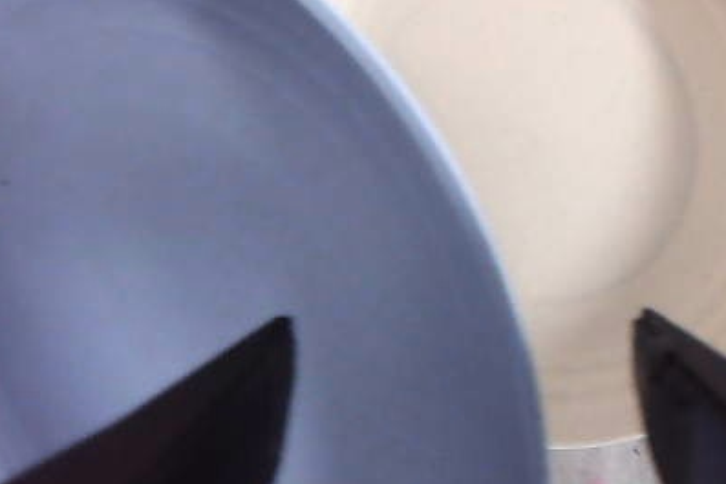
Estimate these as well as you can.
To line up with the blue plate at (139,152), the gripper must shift left.
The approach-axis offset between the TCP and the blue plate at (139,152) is 5.5 cm.
